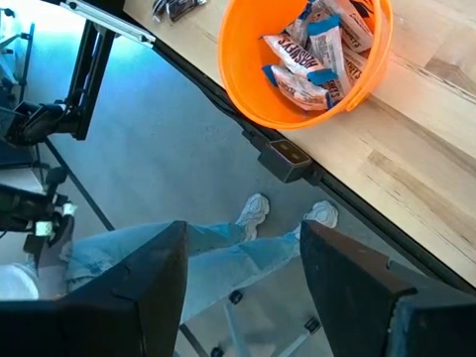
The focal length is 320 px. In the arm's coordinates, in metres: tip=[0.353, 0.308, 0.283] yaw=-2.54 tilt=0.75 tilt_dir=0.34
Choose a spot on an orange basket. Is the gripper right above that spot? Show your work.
Orange basket: pixel (257, 19)
Going straight down, the gripper lands at: (423, 158)
Error right in the picture ≈ -0.142 m
Error up in the picture ≈ 0.138 m
Picture right, in the arm's axes = (cos(yaw), sin(yaw)) = (cos(-2.54), sin(-2.54)) = (-0.824, -0.566)
Picture up, in the arm's axes = (-sin(yaw), cos(yaw)) = (0.566, -0.824)
Move = error right × picture right + error up × picture up = -0.142 × (-0.824, -0.566) + 0.138 × (0.566, -0.824) = (0.195, -0.033) m
Target = tip + move = (0.353, 0.308) + (0.195, -0.033) = (0.548, 0.275) m
Distance to move = √(0.195² + (-0.033)²) = 0.198 m
Lined up (within 0.02 m)? 0.198 ≥ 0.02, so no
